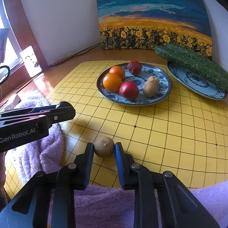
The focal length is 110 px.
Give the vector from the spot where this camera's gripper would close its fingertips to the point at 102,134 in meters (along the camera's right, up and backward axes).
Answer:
(-0.006, 0.013, -0.022)

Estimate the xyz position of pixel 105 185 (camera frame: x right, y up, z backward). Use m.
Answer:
(-0.009, -0.082, -0.104)

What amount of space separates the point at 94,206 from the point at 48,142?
0.115m

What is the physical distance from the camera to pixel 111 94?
0.192 meters

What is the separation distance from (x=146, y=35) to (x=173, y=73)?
0.793 ft

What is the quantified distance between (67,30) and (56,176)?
574mm

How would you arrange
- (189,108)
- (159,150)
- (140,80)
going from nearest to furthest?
(159,150) → (189,108) → (140,80)

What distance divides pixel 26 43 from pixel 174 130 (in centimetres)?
62.9

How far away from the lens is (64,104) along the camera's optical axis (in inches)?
5.66

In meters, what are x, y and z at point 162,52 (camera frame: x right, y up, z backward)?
(0.122, 0.152, -0.217)

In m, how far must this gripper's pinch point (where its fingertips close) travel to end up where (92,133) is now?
0.036

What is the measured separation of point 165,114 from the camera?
15.5 cm

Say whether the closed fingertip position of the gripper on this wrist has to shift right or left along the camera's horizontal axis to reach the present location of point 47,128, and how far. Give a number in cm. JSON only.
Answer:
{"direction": "left", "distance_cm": 4.5}

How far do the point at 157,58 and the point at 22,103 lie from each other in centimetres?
42.1

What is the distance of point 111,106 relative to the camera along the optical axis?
182 millimetres

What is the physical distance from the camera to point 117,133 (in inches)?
5.82

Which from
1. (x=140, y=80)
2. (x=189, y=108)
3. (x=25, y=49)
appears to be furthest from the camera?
(x=25, y=49)

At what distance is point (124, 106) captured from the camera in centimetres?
17.7

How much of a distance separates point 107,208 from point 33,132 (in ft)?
0.303

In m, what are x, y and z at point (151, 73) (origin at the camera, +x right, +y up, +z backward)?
(0.086, 0.090, -0.222)

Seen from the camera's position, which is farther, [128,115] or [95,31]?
[95,31]

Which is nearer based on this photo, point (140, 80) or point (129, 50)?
point (140, 80)

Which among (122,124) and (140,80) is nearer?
(122,124)

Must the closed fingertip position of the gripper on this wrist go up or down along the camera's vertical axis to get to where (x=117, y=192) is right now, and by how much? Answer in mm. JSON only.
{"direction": "down", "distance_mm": 35}

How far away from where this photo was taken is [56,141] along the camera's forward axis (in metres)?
0.138

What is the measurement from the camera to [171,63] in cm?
23.1

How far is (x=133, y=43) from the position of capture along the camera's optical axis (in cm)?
36.1
